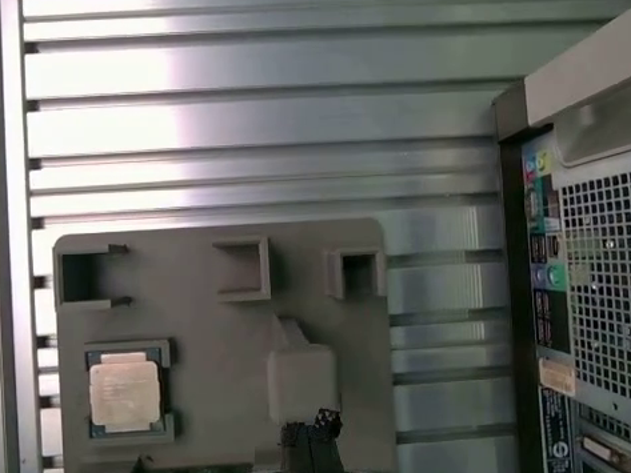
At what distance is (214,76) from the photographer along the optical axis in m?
0.356

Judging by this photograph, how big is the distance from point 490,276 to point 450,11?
186mm

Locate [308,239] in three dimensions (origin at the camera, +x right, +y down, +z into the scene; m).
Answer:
(-0.005, 0.002, 0.353)

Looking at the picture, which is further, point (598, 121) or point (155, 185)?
point (155, 185)

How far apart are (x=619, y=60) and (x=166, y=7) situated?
273mm

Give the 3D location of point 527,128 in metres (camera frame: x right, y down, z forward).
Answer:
(0.126, -0.064, 0.325)

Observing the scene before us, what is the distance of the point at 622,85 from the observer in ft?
0.795

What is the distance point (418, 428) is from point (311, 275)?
128 mm

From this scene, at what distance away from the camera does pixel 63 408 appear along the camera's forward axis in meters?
0.331

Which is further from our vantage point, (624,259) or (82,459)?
(82,459)

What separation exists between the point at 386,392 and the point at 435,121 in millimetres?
187

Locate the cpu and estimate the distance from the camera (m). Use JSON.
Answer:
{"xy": [128, 391], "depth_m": 0.321}

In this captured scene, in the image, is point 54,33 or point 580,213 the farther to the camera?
point 54,33

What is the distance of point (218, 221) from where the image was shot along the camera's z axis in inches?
13.92

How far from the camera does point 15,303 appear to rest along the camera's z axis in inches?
13.23

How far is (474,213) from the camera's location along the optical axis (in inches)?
14.64

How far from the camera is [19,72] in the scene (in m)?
0.342

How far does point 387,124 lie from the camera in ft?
1.205

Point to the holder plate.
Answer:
(224,300)
